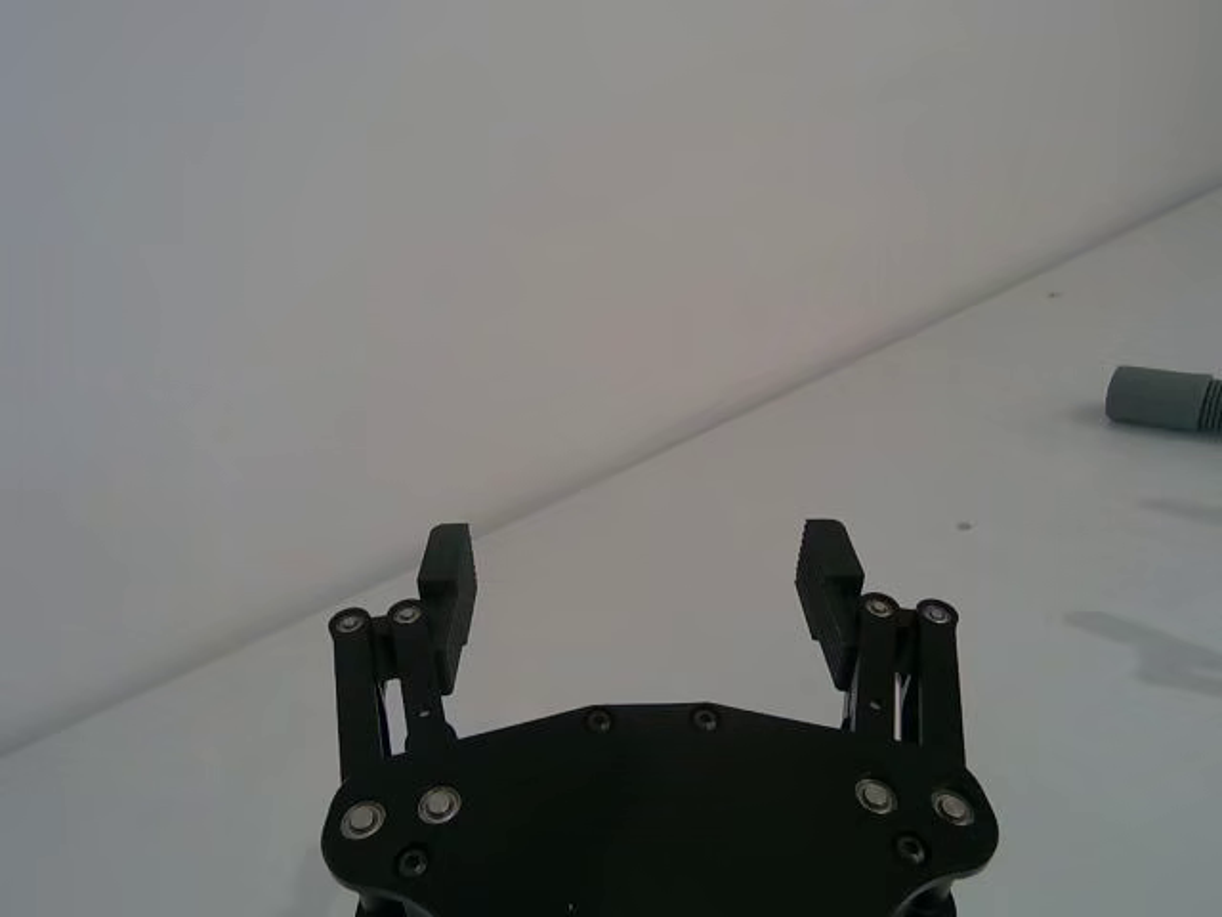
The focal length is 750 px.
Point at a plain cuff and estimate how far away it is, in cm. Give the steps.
Location: (1163, 400)
Endpoints: (1161, 430), (1168, 371)
Size in the image = sqrt((1168 - 1161)^2 + (430 - 371)^2) = 59 px
True size ≈ 3.0 cm
Depth = focal length * true size / size in the image = 750 * 3.0 / 59 = 38.1 cm
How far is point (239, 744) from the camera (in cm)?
33.5
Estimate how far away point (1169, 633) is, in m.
0.281
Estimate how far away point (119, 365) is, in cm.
33.3
